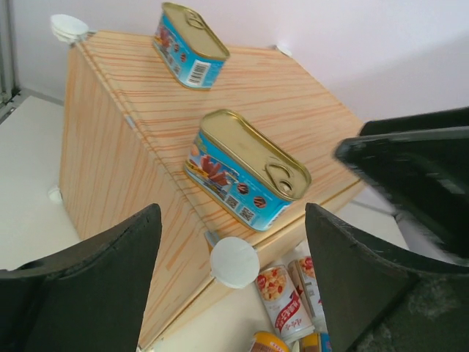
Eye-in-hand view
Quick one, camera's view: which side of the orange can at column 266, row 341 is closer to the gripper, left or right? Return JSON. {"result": "left"}
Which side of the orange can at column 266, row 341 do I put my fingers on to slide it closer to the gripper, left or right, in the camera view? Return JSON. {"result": "right"}
